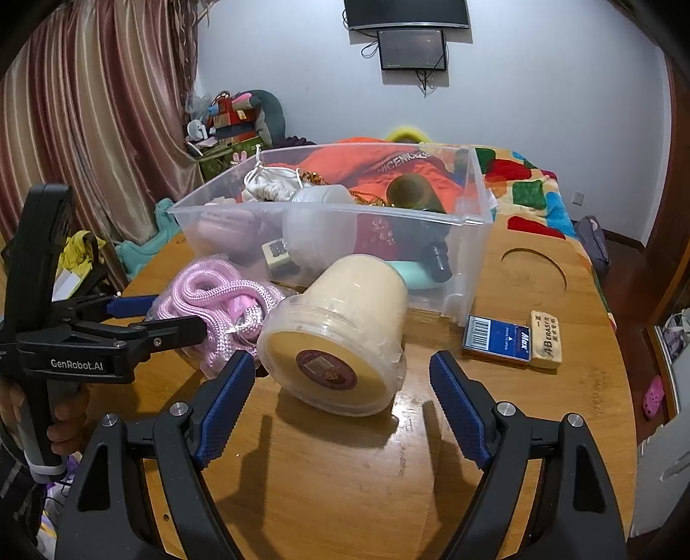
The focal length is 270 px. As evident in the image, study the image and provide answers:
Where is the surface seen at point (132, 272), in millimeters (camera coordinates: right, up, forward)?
(-1351, 92, 1351)

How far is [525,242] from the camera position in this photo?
222 mm

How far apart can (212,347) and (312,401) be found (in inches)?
2.85

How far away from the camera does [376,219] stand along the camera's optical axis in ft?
0.45

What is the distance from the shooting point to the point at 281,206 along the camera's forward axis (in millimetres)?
155

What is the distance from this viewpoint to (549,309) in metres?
0.16

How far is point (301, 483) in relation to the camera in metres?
0.11

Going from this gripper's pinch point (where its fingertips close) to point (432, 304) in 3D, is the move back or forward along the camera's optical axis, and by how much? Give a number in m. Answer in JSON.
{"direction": "forward", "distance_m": 0.038}

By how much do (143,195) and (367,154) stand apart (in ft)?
6.15

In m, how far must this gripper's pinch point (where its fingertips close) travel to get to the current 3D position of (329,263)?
0.07

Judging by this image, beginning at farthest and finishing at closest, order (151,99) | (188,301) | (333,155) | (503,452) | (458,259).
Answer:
(151,99)
(333,155)
(188,301)
(458,259)
(503,452)

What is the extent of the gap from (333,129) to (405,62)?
699mm

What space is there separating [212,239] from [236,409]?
0.17 metres

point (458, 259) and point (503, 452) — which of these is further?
point (458, 259)

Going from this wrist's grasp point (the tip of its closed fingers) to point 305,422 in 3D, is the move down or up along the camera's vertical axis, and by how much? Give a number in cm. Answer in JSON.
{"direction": "down", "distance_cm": 3.8}

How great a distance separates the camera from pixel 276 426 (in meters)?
0.13

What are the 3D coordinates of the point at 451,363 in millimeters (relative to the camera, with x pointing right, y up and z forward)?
(44, -31, 96)

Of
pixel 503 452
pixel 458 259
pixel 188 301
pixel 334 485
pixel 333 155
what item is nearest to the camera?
pixel 503 452

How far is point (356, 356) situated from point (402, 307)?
0.04 metres

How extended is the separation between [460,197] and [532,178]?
556 millimetres

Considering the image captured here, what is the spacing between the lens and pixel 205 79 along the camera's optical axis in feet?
4.96

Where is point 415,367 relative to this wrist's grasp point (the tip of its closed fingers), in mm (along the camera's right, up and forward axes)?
(43, -11, 18)

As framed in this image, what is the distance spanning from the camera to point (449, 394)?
3.44 inches

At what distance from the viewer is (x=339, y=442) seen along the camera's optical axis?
12.1 centimetres

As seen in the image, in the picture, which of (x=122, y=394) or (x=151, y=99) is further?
(x=151, y=99)

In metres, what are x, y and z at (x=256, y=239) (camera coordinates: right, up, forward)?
(-0.061, 0.034, 0.188)

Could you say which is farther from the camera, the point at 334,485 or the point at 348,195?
the point at 348,195
